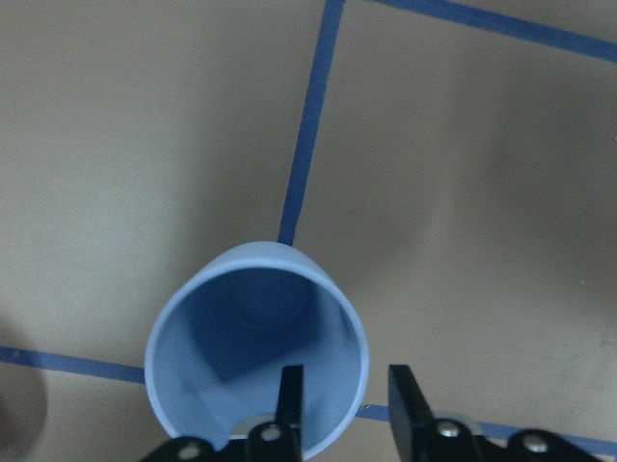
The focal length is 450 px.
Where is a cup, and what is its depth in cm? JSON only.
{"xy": [262, 310], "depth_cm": 25.9}
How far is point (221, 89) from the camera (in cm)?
24.3
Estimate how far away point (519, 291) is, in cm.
26.9
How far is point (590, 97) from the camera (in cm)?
25.4
